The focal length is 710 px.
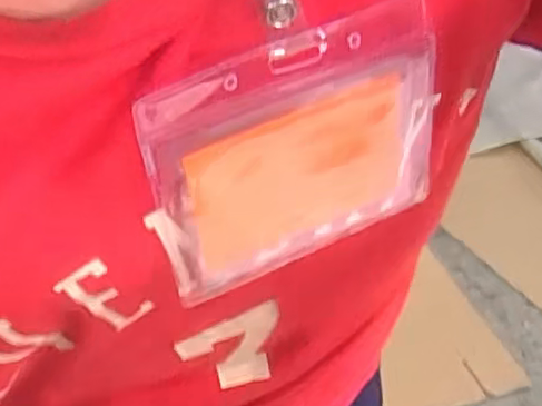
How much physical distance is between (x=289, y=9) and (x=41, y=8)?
0.070 m

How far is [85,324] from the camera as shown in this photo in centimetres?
24.5

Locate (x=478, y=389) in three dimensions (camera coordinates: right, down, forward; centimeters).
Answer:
(46.9, 42.4, 164.4)

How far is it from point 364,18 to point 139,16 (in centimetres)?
7.0

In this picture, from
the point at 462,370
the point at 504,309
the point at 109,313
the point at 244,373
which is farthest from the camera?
the point at 504,309

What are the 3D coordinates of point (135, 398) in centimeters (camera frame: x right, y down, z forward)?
(-6.3, 9.1, 33.1)

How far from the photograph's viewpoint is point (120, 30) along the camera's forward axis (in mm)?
191

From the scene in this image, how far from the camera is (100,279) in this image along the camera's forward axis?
227 millimetres

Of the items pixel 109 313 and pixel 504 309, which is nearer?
pixel 109 313

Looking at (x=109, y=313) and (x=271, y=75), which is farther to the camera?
(x=109, y=313)

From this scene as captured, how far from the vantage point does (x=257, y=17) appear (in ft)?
0.665

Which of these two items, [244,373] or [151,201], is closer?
[151,201]

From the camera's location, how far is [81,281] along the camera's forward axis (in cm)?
22.3

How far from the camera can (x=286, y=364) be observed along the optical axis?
1.115 feet

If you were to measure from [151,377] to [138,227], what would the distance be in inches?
4.33

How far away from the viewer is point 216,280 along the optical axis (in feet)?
0.812

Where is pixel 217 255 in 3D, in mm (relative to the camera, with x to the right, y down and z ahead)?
(-18, 18, 244)

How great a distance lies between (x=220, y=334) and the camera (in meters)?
0.292

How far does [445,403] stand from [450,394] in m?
0.027

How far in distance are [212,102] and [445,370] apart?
5.178ft

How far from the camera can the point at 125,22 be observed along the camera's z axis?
0.627 feet

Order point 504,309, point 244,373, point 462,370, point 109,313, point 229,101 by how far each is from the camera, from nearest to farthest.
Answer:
point 229,101
point 109,313
point 244,373
point 462,370
point 504,309

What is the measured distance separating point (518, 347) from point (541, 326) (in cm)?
9.5
